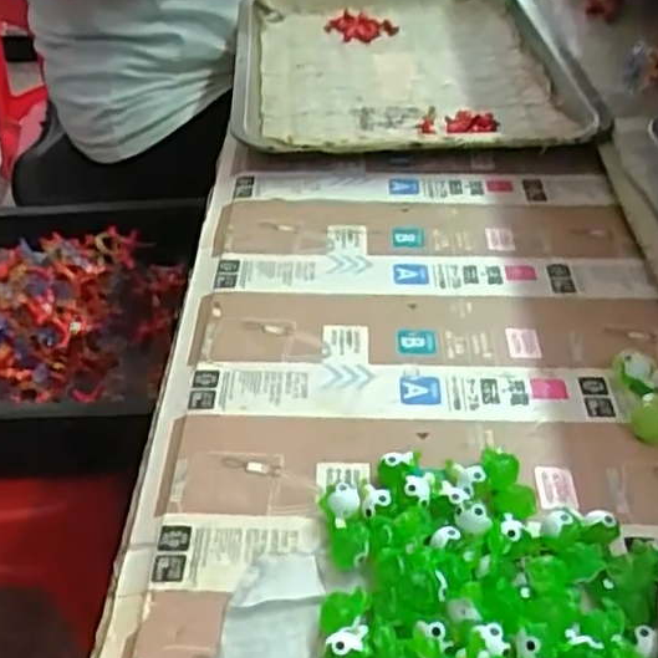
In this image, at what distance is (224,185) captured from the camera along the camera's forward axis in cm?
57.2

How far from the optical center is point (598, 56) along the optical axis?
68.6 centimetres

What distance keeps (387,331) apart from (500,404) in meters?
0.074

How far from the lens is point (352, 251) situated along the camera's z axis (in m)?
0.503

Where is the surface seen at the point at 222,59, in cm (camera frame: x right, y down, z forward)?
(-13.2, -33.1, 103.4)

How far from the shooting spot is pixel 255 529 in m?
0.346

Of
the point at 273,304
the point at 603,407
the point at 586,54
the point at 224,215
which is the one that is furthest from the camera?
the point at 586,54

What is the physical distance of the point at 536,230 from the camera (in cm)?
51.5

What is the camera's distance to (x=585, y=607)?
0.308 metres

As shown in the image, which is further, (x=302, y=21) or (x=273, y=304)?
(x=302, y=21)

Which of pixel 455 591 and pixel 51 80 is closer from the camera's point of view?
pixel 455 591

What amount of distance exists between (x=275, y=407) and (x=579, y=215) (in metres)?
0.248

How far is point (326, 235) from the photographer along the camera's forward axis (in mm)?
512

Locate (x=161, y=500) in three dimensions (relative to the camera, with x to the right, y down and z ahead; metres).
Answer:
(-0.073, 0.075, 0.361)

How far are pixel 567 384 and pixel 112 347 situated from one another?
1.512ft

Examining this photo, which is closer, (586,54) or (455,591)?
(455,591)

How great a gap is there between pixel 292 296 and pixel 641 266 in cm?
19.8

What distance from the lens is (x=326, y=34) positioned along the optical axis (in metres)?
0.757

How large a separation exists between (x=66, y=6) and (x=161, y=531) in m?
0.796

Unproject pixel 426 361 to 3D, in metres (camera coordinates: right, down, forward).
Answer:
(0.049, 0.016, 0.424)

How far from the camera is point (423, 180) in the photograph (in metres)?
0.556

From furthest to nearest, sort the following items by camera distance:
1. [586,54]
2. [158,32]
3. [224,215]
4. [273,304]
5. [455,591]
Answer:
[158,32]
[586,54]
[224,215]
[273,304]
[455,591]

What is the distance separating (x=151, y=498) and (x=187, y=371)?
0.262 feet
